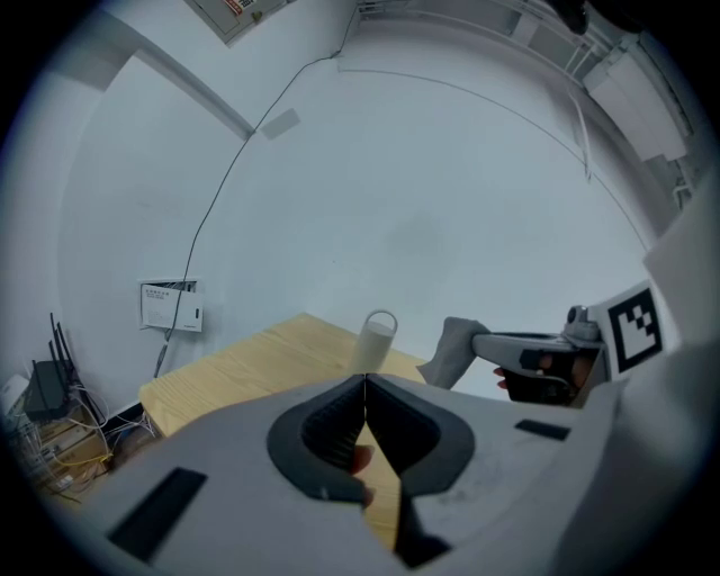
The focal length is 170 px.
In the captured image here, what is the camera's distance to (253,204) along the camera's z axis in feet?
2.31

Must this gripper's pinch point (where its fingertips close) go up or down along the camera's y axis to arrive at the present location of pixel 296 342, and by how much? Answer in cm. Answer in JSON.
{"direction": "down", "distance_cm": 10.5}

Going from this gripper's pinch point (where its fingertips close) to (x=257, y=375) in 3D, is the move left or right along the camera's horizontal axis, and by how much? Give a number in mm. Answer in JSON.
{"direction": "left", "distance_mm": 214}

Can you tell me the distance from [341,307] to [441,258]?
435 millimetres

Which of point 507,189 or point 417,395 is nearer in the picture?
point 417,395

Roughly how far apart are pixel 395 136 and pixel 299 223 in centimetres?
56.2

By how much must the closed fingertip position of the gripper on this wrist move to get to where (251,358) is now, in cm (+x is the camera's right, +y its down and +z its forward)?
(-25.0, 10.2, 21.0)

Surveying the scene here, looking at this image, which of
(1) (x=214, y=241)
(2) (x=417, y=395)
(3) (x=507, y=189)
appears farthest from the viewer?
(1) (x=214, y=241)

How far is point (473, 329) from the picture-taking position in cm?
17.6

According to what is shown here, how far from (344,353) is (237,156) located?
1.02 metres

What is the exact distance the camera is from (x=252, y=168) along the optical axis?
27.03 inches

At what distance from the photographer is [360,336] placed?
0.28 metres

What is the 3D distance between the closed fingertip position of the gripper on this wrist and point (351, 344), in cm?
48.5

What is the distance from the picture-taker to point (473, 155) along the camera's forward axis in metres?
0.54

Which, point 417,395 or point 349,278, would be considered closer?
point 417,395

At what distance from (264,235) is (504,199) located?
106.1 centimetres

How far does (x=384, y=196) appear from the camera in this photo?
2.009 feet

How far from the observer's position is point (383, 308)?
652 mm

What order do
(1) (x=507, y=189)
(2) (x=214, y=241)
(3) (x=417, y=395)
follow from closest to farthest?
(3) (x=417, y=395)
(1) (x=507, y=189)
(2) (x=214, y=241)

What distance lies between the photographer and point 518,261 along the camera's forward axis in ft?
1.79

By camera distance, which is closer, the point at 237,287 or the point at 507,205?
the point at 507,205

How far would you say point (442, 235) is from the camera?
59.2 centimetres

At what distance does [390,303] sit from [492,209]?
1.851 feet

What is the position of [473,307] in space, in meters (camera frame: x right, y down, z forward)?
(0.440, 0.078, 0.596)

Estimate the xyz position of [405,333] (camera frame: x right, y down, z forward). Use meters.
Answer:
(0.175, 0.181, 0.647)

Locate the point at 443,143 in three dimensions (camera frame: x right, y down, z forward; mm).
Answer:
(351, -616, 550)

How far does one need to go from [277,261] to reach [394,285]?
1.692 feet
